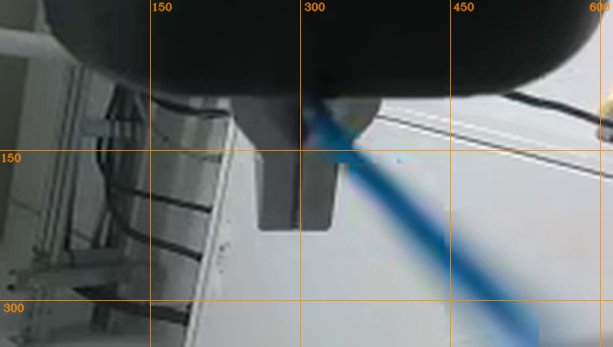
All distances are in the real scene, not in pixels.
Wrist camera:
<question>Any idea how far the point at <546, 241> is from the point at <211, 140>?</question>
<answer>The estimated distance from the point at <211, 140> to the point at <546, 241> is 0.92 m.</answer>
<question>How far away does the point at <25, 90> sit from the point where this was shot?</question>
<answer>In this image, the depth of the point at <25, 90> is roughly 2.54 m.</answer>
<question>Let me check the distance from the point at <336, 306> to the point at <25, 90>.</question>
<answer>The point at <25, 90> lies at a distance from the point at <336, 306> of about 1.42 m.</answer>
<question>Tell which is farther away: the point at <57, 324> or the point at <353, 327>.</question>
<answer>Of the point at <57, 324> and the point at <353, 327>, the more distant from the viewpoint is the point at <57, 324>.</answer>
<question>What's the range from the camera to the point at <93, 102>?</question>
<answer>Looking through the camera, the point at <93, 102> is about 1.95 m away.</answer>
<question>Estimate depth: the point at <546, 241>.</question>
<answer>In this image, the depth of the point at <546, 241> is roughly 1.26 m.</answer>
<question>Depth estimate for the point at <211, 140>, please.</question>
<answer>The point at <211, 140> sits 1.99 m from the camera.</answer>
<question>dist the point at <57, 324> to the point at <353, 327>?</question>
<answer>The distance of the point at <57, 324> from the point at <353, 327> is about 0.90 m.</answer>
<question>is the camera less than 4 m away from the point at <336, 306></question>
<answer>yes</answer>
